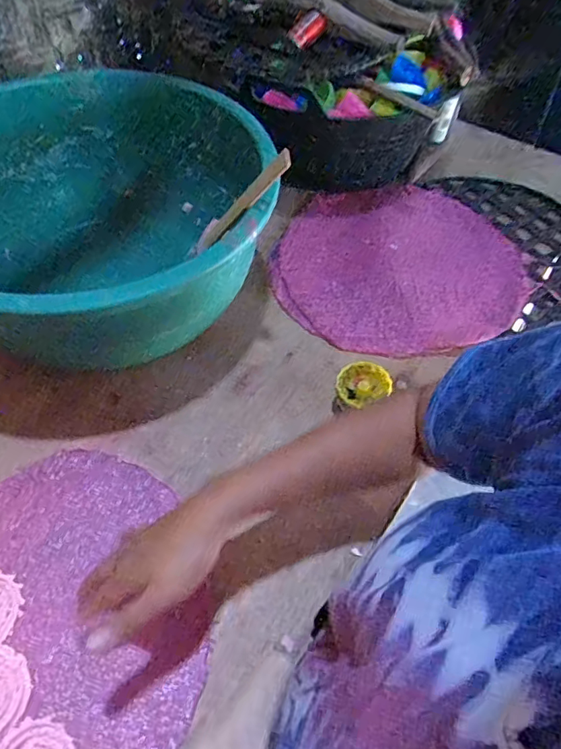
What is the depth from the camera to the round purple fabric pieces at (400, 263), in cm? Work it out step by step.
Opposite edges: (271, 289), (525, 264)
Actual size across the view ~ 38.3 cm
Apparent size = sqrt((525 - 271)**2 + (289 - 264)**2) = 255 px
Focal length ~ 530 px
Distance from the camera = focal length * actual size / apparent size = 530 * 38.3 / 255 = 79.6 cm
